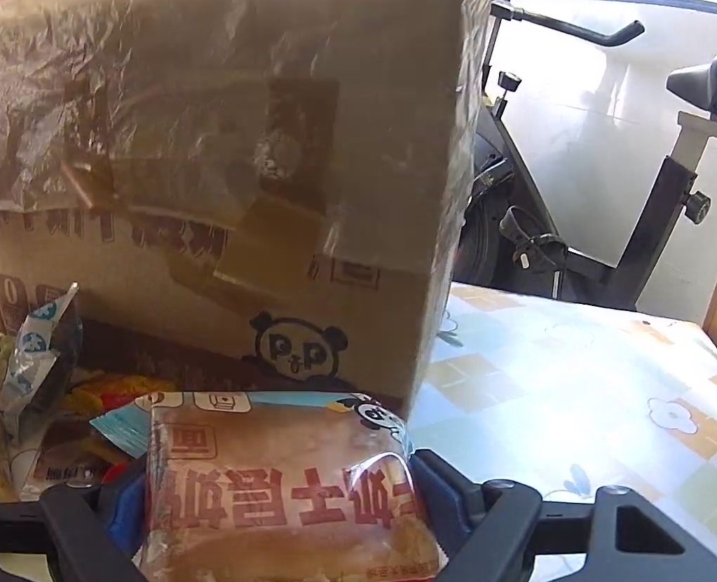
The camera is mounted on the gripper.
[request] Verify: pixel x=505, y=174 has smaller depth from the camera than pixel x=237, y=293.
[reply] Nope
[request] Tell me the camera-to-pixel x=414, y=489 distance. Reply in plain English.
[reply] Pixel x=414, y=489 sits about 113 millimetres away.
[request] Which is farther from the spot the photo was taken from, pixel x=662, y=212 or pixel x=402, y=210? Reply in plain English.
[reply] Pixel x=662, y=212 sits farther back.
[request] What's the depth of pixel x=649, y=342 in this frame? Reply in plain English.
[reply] About 406 millimetres from the camera.
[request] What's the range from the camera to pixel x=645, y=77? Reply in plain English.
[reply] 1016 millimetres.
